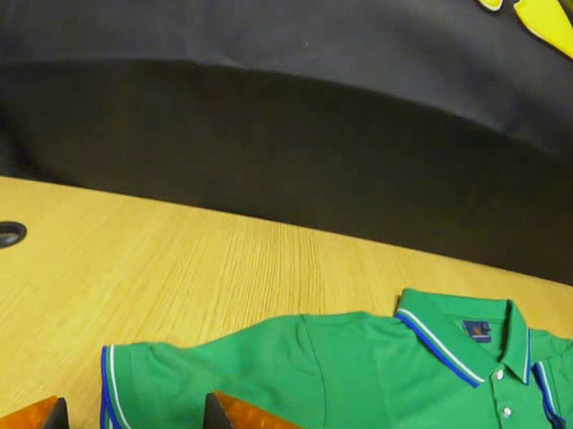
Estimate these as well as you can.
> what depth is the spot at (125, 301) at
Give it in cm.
22 cm
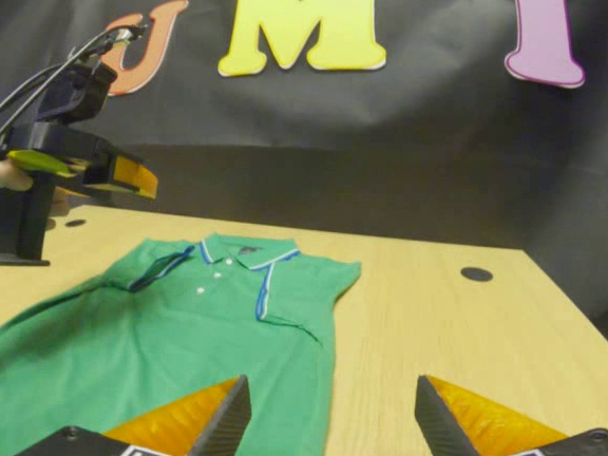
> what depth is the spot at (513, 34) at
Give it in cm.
39 cm
